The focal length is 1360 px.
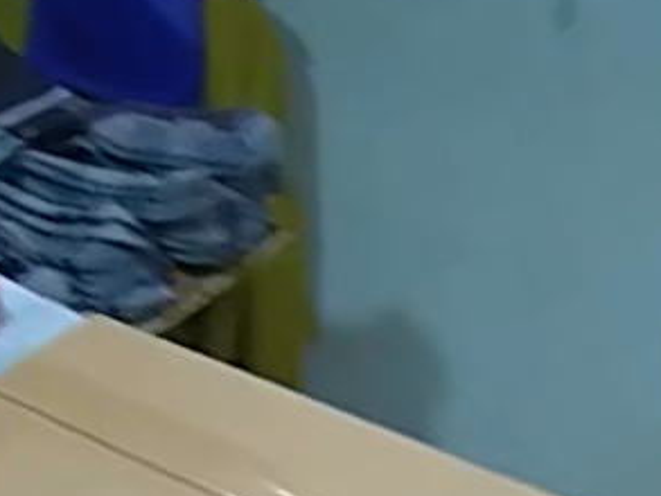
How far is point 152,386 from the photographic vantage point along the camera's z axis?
968mm

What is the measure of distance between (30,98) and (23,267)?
33.0 cm

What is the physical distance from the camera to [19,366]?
0.997 meters

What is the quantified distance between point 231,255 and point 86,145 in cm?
20.0

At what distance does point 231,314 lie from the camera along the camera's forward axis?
1.450 metres

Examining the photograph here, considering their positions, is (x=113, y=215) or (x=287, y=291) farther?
(x=287, y=291)

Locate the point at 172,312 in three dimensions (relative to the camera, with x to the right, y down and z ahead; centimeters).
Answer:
(-15.1, 6.2, 129.6)

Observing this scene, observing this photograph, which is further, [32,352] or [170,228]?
[170,228]

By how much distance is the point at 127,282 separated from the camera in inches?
50.00

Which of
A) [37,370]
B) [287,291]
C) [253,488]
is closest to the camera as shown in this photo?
[253,488]

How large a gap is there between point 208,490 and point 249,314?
567 millimetres

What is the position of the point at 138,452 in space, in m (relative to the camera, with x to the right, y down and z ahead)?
(-0.133, 0.142, 0.940)

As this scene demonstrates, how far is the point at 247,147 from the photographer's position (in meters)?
1.372

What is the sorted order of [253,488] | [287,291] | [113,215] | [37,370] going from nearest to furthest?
[253,488]
[37,370]
[113,215]
[287,291]

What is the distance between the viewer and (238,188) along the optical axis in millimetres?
1394

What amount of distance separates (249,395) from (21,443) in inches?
6.58

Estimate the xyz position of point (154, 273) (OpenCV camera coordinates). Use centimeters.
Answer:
(-17.0, 2.5, 131.0)

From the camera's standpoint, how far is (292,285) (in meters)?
1.468

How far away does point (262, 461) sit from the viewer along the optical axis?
3.020ft

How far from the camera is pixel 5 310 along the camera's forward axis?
1.057 metres

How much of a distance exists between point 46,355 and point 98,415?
0.075 m

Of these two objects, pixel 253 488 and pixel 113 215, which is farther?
pixel 113 215

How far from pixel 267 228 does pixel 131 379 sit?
18.06 inches
